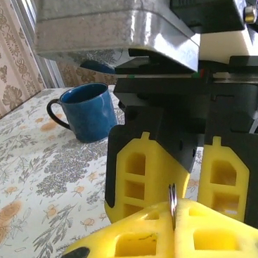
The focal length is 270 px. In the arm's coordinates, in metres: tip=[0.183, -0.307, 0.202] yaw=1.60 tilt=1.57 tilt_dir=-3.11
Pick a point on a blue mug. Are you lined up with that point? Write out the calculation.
Blue mug: at (87, 111)
Where the gripper would land, going straight down: (174, 214)
Error right in the picture ≈ -0.165 m
Error up in the picture ≈ 0.351 m
Picture right, in the arm's axes = (cos(yaw), sin(yaw)) = (cos(1.60), sin(1.60)) = (-0.029, 1.000)
Picture up, in the arm's axes = (-sin(yaw), cos(yaw)) = (-1.000, -0.029)
Move = error right × picture right + error up × picture up = -0.165 × (-0.029, 1.000) + 0.351 × (-1.000, -0.029) = (-0.346, -0.175) m
Goal = tip + move = (0.183, -0.307) + (-0.346, -0.175) = (-0.163, -0.482) m
Distance to move = √((-0.346)² + (-0.175)²) = 0.388 m
Lined up (within 0.02 m)? 0.388 ≥ 0.02, so no
